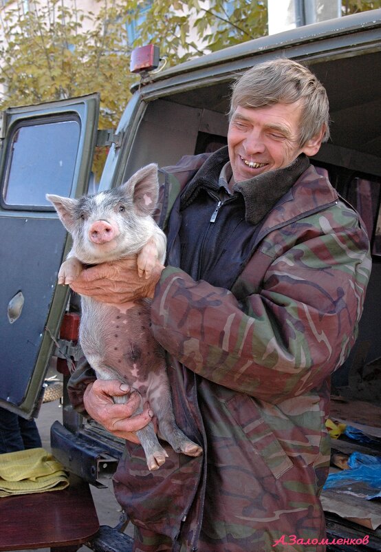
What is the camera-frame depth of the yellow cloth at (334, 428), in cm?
426.2
